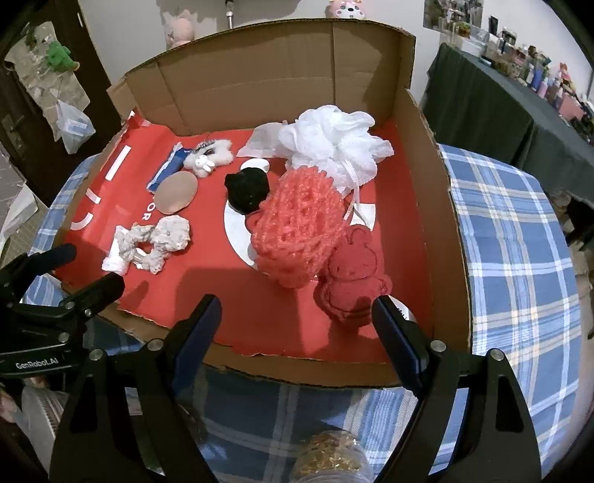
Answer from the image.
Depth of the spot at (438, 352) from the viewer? The camera is 0.06 meters from the spot at (438, 352).
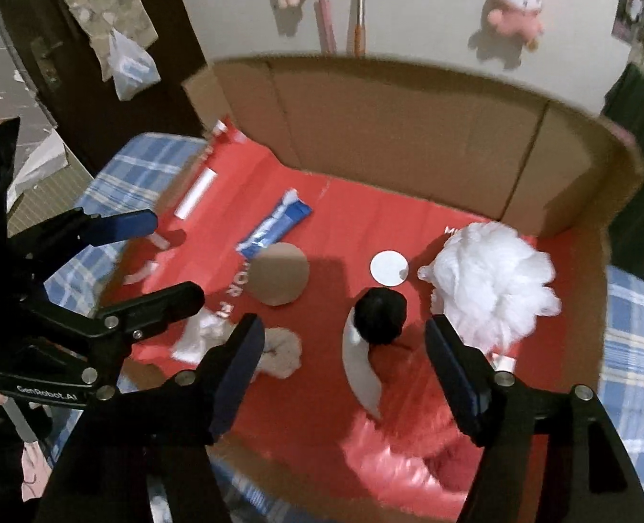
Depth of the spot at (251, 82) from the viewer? The camera is 0.23 meters from the spot at (251, 82).
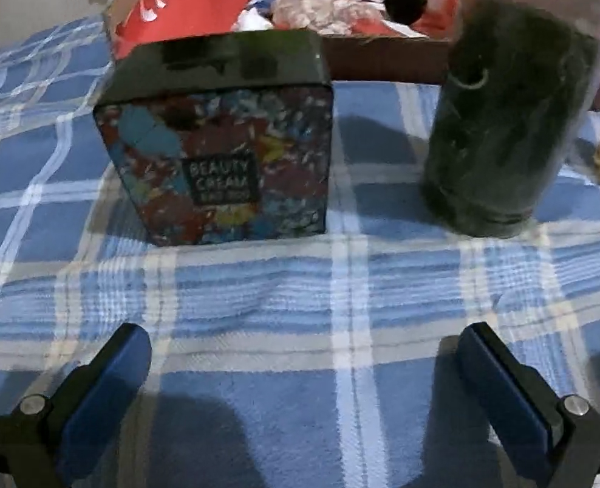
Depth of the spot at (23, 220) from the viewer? The camera is 0.14 meters from the spot at (23, 220).
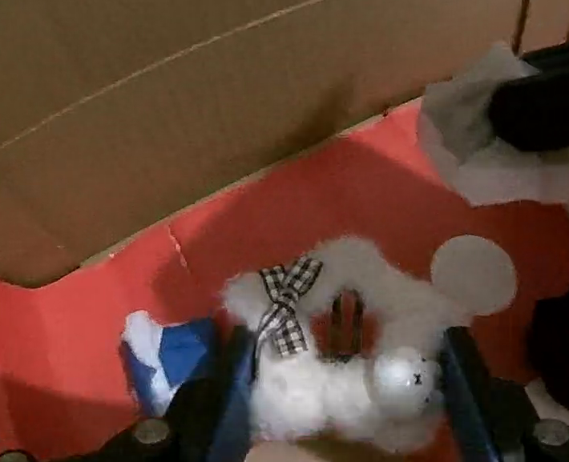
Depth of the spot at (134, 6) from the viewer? The camera is 0.12 meters from the spot at (134, 6).
